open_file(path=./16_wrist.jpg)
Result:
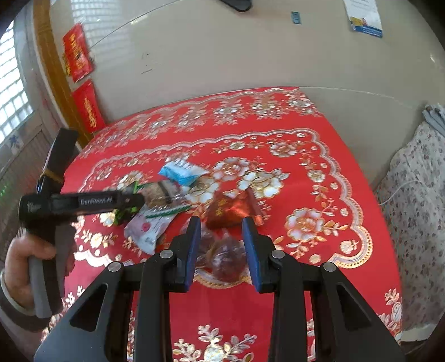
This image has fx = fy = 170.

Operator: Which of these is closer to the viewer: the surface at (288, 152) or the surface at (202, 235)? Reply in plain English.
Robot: Between the surface at (288, 152) and the surface at (202, 235), the one more in the foreground is the surface at (202, 235).
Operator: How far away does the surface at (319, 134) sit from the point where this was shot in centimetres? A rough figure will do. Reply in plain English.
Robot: The camera depth at the surface at (319, 134) is 30 cm.
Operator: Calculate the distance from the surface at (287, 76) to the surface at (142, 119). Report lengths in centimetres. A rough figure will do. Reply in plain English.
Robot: Measured point to point, the surface at (287, 76) and the surface at (142, 119) are 54 cm apart.
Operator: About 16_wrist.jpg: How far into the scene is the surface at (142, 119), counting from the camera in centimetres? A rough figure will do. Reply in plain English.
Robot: The image puts the surface at (142, 119) at a depth of 56 cm.
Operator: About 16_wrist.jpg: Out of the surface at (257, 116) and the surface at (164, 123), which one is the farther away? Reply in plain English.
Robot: Of the two, the surface at (257, 116) and the surface at (164, 123), the farther is the surface at (164, 123).
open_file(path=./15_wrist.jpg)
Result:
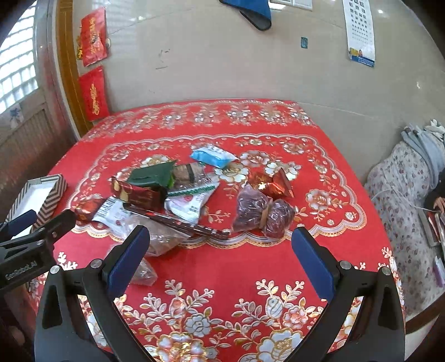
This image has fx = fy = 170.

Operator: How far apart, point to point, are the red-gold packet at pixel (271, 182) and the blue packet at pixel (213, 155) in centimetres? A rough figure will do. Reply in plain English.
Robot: The estimated distance from the blue packet at pixel (213, 155) to the red-gold packet at pixel (271, 182) is 11 cm.
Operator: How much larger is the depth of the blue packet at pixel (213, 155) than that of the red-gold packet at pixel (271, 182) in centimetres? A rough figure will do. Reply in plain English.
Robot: The blue packet at pixel (213, 155) is more remote from the camera than the red-gold packet at pixel (271, 182) by 6 cm.
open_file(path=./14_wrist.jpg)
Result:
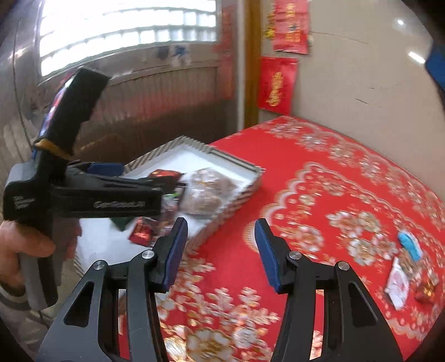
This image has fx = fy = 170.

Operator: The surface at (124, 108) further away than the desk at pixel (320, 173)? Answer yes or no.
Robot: Yes
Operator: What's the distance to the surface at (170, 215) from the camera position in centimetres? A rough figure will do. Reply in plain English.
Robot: As far as I can tell, the surface at (170, 215) is 21 cm from the camera.
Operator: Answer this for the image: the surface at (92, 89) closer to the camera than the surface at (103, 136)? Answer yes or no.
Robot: Yes
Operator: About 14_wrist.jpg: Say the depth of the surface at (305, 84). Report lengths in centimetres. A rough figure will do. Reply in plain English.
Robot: Measured from the camera, the surface at (305, 84) is 55 cm away.
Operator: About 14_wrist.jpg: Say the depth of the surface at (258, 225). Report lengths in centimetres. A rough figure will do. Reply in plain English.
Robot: The surface at (258, 225) lies at roughly 11 cm from the camera.
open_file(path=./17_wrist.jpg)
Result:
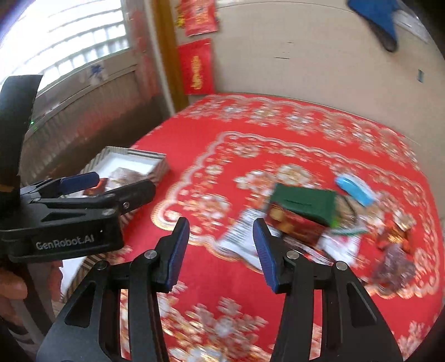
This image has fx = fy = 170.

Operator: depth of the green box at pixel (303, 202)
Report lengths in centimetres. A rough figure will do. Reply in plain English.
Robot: The camera depth at the green box at pixel (303, 202) is 19 cm.
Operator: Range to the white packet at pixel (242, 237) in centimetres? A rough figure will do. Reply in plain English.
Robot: As far as I can tell, the white packet at pixel (242, 237) is 19 cm from the camera.
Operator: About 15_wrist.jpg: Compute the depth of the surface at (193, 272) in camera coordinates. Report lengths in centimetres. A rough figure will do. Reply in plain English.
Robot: Looking through the camera, the surface at (193, 272) is about 18 cm away.
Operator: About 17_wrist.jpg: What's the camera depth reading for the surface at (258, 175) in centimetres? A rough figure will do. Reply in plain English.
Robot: The image puts the surface at (258, 175) at a depth of 29 cm.
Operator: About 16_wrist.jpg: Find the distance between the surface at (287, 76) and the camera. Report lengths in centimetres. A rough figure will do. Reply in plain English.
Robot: From the lens, the surface at (287, 76) is about 50 cm away.
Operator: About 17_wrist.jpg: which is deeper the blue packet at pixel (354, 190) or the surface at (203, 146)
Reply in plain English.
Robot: Of the blue packet at pixel (354, 190) and the surface at (203, 146), the one sitting further away is the surface at (203, 146).
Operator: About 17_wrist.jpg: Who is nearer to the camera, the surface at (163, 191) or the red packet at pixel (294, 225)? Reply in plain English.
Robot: Checking the surface at (163, 191) against the red packet at pixel (294, 225), the one with less depth is the red packet at pixel (294, 225).
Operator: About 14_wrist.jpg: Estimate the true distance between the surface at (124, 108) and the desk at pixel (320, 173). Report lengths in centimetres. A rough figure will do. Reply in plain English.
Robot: Straight-line distance, the surface at (124, 108) to the desk at pixel (320, 173): 56 cm.
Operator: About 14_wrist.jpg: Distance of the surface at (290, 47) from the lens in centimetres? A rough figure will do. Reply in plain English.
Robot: Looking through the camera, the surface at (290, 47) is about 49 cm away.
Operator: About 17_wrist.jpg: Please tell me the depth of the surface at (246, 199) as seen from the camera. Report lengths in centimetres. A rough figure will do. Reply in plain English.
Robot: Looking through the camera, the surface at (246, 199) is about 26 cm away.
